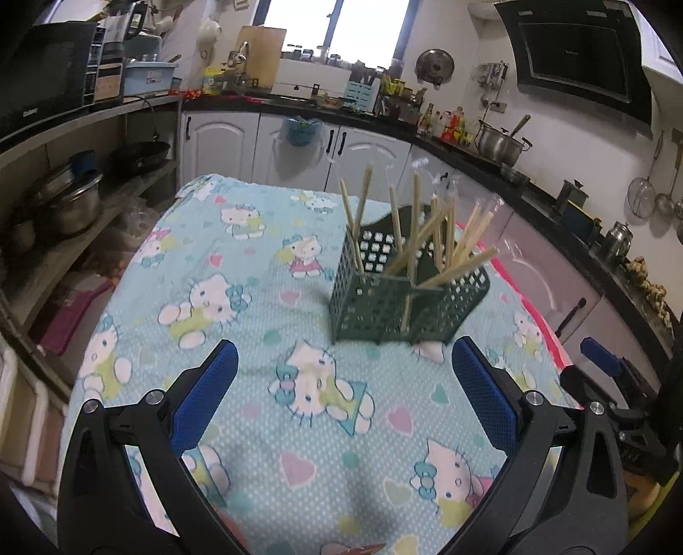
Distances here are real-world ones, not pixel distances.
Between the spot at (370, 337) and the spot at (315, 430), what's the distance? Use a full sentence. The actual distance between the spot at (370, 337) and the spot at (315, 430) is close to 138 mm.
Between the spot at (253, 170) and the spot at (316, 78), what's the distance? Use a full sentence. The actual distance between the spot at (253, 170) and the spot at (316, 78) is close to 848 mm.
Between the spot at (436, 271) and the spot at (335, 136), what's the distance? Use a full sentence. The actual distance between the spot at (436, 271) and the spot at (335, 136) is close to 1163 mm.
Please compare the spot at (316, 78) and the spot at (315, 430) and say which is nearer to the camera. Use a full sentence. Of the spot at (316, 78) and the spot at (315, 430), the shallower in depth is the spot at (315, 430).
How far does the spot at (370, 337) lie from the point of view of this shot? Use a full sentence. The distance between the lens and the spot at (370, 337) is 320 mm.
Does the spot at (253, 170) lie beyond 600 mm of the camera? yes
